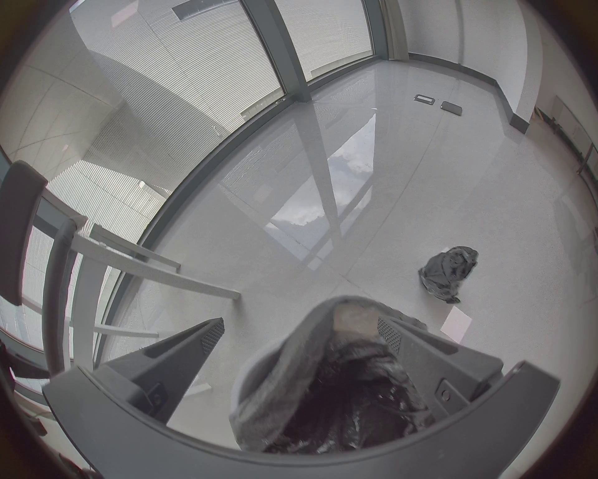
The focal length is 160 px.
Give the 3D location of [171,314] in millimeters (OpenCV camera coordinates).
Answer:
(-508, 300, 512)

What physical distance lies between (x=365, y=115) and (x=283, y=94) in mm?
645

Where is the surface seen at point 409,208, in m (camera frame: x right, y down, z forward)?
(0.322, -0.091, 0.406)

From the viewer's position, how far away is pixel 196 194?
0.781 meters

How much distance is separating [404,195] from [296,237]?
0.356 metres

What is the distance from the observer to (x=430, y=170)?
1.402ft

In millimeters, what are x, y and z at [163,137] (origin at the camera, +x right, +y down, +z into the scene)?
(-692, -522, 588)

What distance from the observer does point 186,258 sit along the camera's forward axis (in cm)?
60.5

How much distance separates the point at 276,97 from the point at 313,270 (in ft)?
3.811

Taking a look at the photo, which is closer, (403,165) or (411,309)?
(411,309)

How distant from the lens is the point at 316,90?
0.927 meters

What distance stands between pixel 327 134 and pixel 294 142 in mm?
157

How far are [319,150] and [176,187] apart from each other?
2.681 ft

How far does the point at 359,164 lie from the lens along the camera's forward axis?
52.4cm

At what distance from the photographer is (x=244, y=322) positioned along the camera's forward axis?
0.421 meters

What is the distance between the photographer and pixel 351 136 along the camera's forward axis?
59.9cm

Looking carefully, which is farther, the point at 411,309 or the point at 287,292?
the point at 287,292

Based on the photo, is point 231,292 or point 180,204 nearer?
point 231,292

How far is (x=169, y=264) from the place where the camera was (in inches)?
22.40

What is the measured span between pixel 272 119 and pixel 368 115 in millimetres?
584

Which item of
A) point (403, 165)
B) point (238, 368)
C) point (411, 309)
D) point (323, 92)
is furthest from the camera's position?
point (323, 92)

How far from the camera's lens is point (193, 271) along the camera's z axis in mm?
561

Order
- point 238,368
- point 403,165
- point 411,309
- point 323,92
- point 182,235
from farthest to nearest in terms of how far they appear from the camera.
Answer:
point 323,92 → point 182,235 → point 403,165 → point 238,368 → point 411,309
